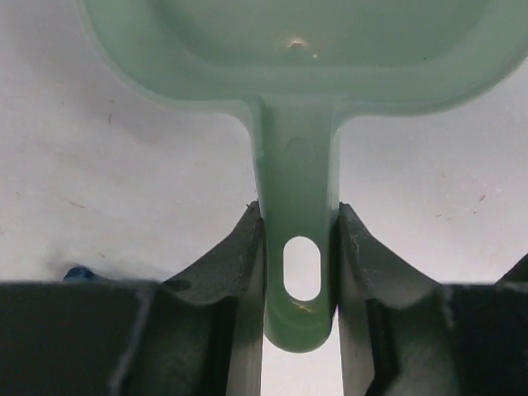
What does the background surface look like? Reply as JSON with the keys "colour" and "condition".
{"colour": "whitish", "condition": "scattered with small dark marks"}
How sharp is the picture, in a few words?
Somewhat soft and slightly blurry
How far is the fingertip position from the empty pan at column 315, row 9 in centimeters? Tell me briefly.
approx 7.6cm
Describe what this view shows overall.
A pale green, shallow pan-like object is held by its handle between the two dark fingers of a gripper. The handle has an oval hole near its end. Behind it is a whitish surface with small dark marks, and a bit of something dark blue shows at the left.
